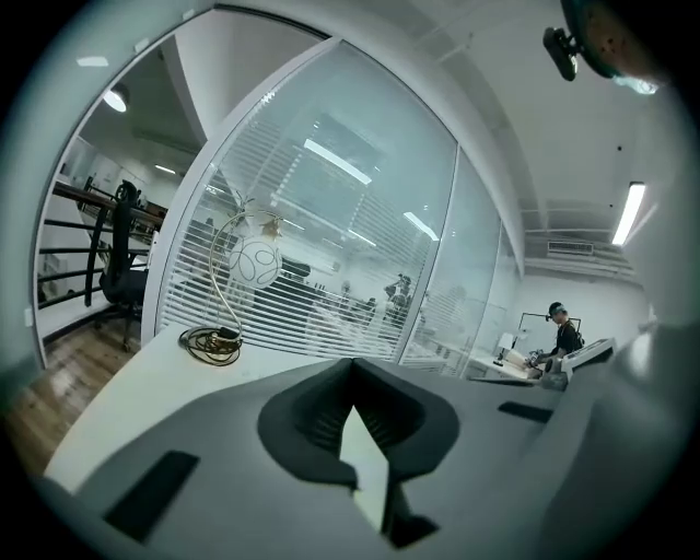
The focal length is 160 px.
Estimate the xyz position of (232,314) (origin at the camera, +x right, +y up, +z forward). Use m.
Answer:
(-0.304, -0.090, 0.370)

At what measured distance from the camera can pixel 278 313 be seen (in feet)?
1.715

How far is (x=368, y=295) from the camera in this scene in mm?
689

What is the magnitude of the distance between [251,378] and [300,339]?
24.7 centimetres

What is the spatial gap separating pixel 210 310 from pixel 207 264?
14.2 cm

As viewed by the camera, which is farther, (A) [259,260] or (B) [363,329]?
(B) [363,329]

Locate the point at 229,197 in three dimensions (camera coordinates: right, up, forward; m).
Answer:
(-0.369, 0.252, 0.408)

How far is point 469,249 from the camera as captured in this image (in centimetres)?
102.8

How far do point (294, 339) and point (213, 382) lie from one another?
313mm

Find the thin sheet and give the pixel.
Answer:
(372, 473)

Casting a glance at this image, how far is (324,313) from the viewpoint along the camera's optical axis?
0.605 meters

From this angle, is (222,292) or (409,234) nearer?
(222,292)

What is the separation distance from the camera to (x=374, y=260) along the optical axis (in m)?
0.681

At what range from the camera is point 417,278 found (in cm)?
81.1

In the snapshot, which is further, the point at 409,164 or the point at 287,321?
the point at 409,164

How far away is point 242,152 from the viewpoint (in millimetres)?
394

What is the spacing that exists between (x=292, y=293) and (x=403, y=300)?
519 mm

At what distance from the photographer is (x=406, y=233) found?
0.736m
